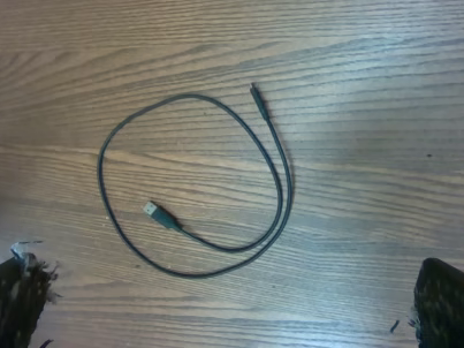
### fingers to the small plug at (153, 210) how far
Use a full sentence.
Measured at the fingertips, my distance to the small plug at (153, 210) is 35.0 cm.

